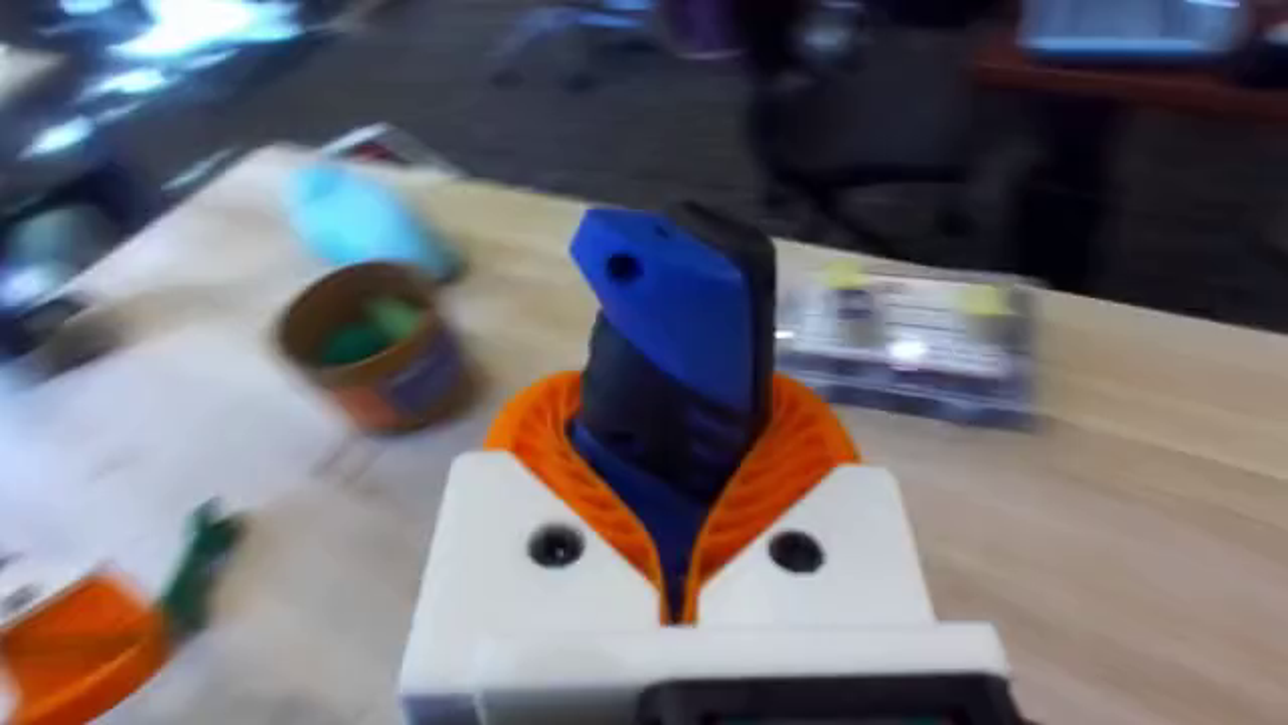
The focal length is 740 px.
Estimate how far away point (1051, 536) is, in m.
0.492
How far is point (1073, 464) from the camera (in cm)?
52.8
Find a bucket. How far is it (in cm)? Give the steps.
Location: (395, 389)
Edges: (320, 281), (448, 409)
Apparent span = sqrt((448 - 320)^2 + (409 - 281)^2) = 181 px
Real span ≈ 15.1 cm
Distance from the camera = focal length * real span / apparent span = 740 * 15.1 / 181 = 61.7 cm
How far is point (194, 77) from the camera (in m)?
3.836
